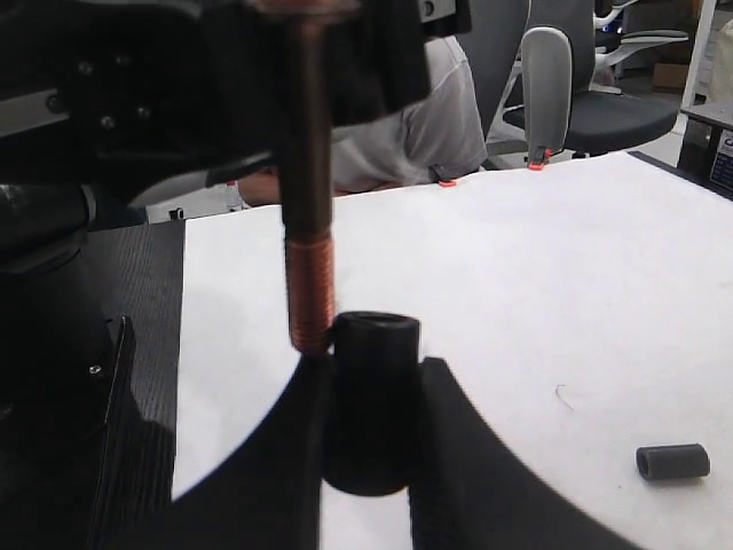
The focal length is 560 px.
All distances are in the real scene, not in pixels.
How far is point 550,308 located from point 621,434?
0.14 meters

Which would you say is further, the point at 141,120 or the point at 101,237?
the point at 101,237

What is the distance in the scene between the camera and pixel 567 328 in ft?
1.45

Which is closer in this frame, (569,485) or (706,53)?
(569,485)

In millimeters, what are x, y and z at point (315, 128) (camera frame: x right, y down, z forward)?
(-10, -20, 92)

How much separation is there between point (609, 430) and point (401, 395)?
0.941 feet

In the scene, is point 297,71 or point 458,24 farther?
point 458,24

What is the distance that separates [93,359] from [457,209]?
0.41m

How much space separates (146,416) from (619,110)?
1970 millimetres

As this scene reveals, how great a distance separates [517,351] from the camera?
1.385 feet

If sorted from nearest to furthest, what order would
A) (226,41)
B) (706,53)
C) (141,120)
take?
(226,41)
(141,120)
(706,53)

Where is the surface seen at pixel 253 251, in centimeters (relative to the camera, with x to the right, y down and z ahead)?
(-13.0, 0.0, 59.4)

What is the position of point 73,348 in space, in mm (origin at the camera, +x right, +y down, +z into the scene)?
(-212, 68, 395)

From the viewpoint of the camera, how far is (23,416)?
14.90 inches

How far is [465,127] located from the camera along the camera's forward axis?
3.074 ft

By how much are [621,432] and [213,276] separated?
1.257 feet

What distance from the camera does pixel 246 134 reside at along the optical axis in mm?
84

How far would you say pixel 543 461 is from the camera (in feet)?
1.09

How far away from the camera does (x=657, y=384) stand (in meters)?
0.38

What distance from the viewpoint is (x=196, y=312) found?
19.63 inches

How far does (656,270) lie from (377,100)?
0.48m

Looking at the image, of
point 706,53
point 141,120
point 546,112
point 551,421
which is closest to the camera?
point 141,120

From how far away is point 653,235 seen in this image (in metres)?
0.57
